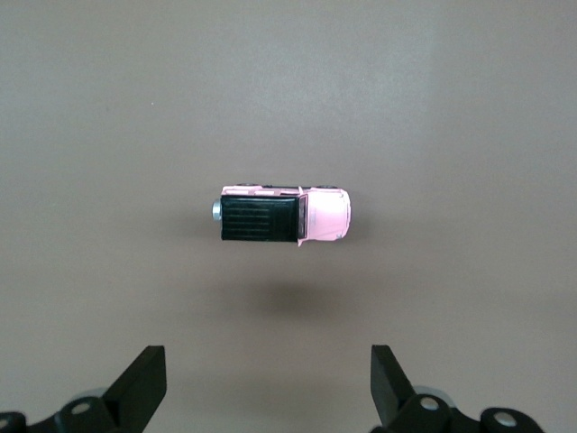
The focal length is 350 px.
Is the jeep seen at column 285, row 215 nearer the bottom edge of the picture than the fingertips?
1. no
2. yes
1.
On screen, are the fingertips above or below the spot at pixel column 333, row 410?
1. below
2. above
2.
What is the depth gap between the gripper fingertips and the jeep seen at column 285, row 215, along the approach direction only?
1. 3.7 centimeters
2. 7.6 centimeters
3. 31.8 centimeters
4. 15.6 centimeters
4.
